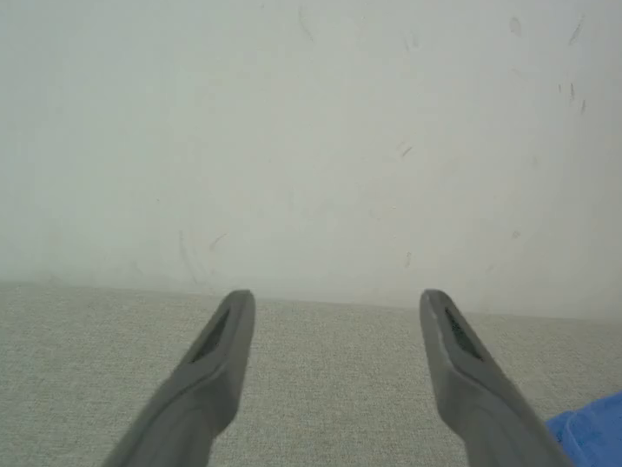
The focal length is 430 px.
By my estimate, the point at 3,456 is 8.5 inches from the camera.
The photo places the point at 51,337 at a depth of 12.3 inches.
The point at 210,416 lies at roughly 3.2 inches from the camera.
